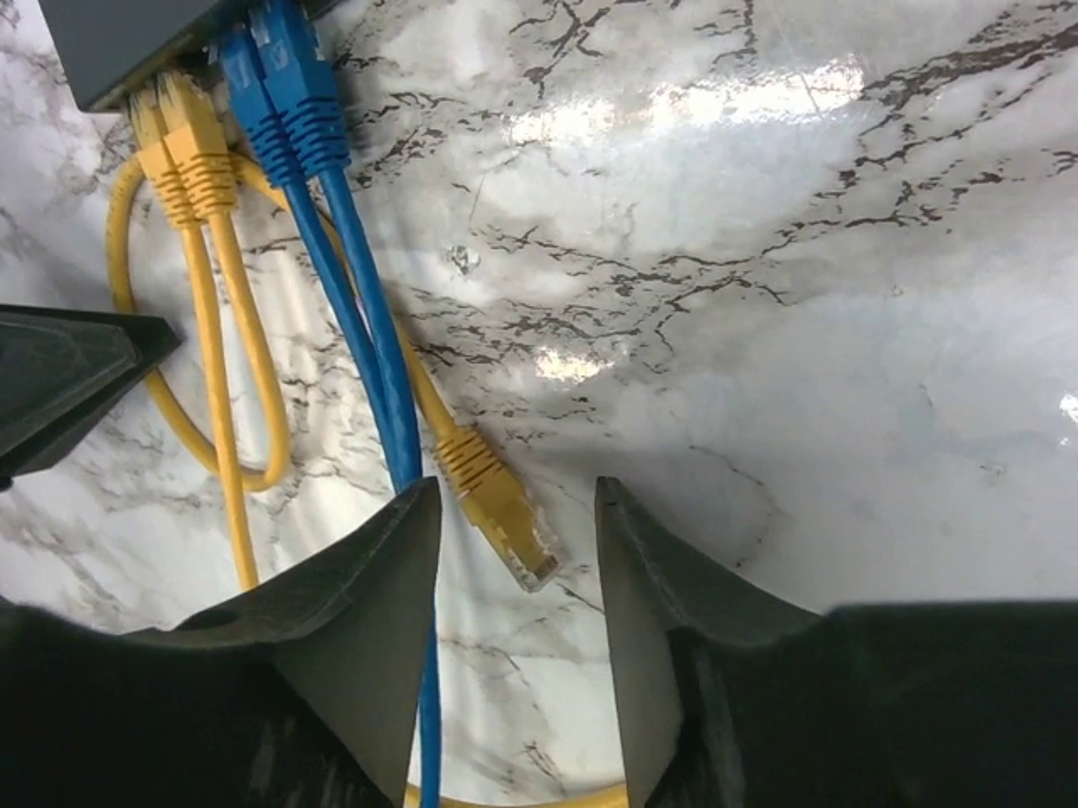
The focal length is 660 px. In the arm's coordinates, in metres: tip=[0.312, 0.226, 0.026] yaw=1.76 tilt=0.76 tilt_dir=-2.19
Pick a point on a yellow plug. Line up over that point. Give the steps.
Yellow plug: at (496, 505)
Where the gripper would land: (548, 473)
Gap right in the picture ≈ -0.008 m
Gap up in the picture ≈ -0.007 m
Picture right, in the arm's axes = (cos(yaw), sin(yaw)) = (cos(1.76), sin(1.76)) = (-0.188, 0.982)
Picture up, in the arm's axes = (-sin(yaw), cos(yaw)) = (-0.982, -0.188)
Move = gap right × picture right + gap up × picture up = -0.008 × (-0.188, 0.982) + (-0.007) × (-0.982, -0.188) = (0.008, -0.007) m
Goal = tip + move = (0.312, 0.226) + (0.008, -0.007) = (0.320, 0.219) m
Distance to move = √(0.008² + (-0.007)²) = 0.011 m
Lined up already (within 0.02 m)? 0.011 < 0.02, so yes
